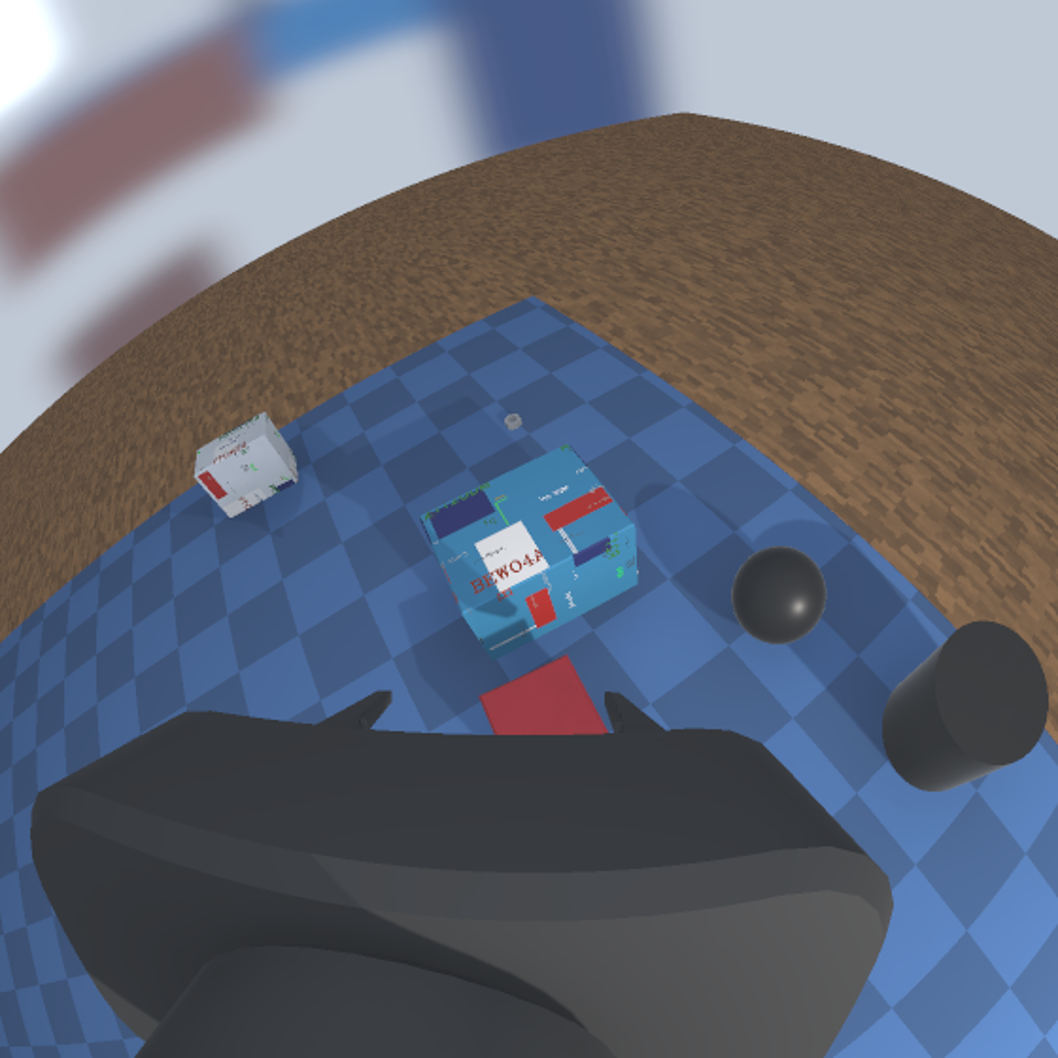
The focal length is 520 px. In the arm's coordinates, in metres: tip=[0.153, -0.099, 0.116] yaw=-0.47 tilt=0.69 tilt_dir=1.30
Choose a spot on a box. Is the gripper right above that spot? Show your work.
Box: at (533, 548)
Where the gripper would land if lowered straight down: (514, 720)
Gap right in the image ≈ 0.009 m
Gap up in the image ≈ 0.068 m
Image right, in the arm's axes = (cos(yaw), sin(yaw)) = (cos(-0.47), sin(-0.47)) = (0.892, -0.453)
Image up, in the arm's axes = (-sin(yaw), cos(yaw)) = (0.453, 0.892)
Move = gap right · image right + gap up · image up = 0.009 · (0.892, -0.453) + 0.068 · (0.453, 0.892) = (0.039, 0.057) m
Target = tip + move = (0.153, -0.099) + (0.039, 0.057) = (0.192, -0.042) m
Length of the move = √(0.039² + 0.057²) = 0.069 m
Lined up (within 0.02 m)? 0.069 ≥ 0.02, so no
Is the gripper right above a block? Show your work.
Block: at (543, 703)
Where the gripper would land if lowered straight down: (514, 720)
Gap right in the image ≈ 0.010 m
Gap up in the image ≈ 0.006 m
Image right, in the arm's axes = (cos(yaw), sin(yaw)) = (cos(-0.47), sin(-0.47)) = (0.892, -0.453)
Image up, in the arm's axes = (-sin(yaw), cos(yaw)) = (0.453, 0.892)
Move = gap right · image right + gap up · image up = 0.010 · (0.892, -0.453) + 0.006 · (0.453, 0.892) = (0.012, 0.001) m
Target = tip + move = (0.153, -0.099) + (0.012, 0.001) = (0.165, -0.098) m
Length of the move = √(0.012² + 0.001²) = 0.012 m
Lined up (within 0.02 m)? 0.012 < 0.02, so yes
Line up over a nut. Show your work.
Nut: at (512, 420)
Where the gripper would land if lowered straight down: (514, 720)
Gap right in the image ≈ -0.012 m
Gap up in the image ≈ 0.206 m
Image right, in the arm's axes = (cos(yaw), sin(yaw)) = (cos(-0.47), sin(-0.47)) = (0.892, -0.453)
Image up, in the arm's axes = (-sin(yaw), cos(yaw)) = (0.453, 0.892)
Move = gap right · image right + gap up · image up = -0.012 · (0.892, -0.453) + 0.206 · (0.453, 0.892) = (0.083, 0.189) m
Target = tip + move = (0.153, -0.099) + (0.083, 0.189) = (0.236, 0.090) m
Length of the move = √(0.083² + 0.189²) = 0.206 m
Lined up before the move (within 0.02 m)? 0.206 ≥ 0.02, so no
